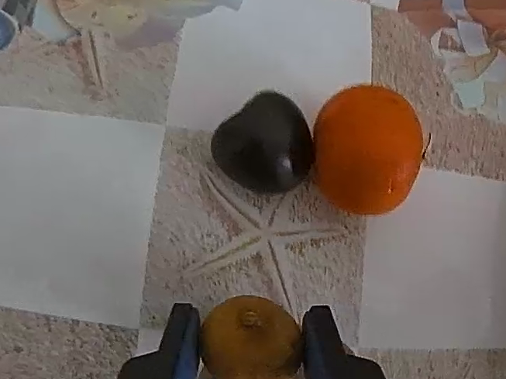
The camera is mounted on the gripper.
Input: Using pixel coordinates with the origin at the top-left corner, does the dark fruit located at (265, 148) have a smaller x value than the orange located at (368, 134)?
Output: yes
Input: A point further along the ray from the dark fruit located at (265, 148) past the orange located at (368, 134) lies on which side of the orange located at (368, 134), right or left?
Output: right
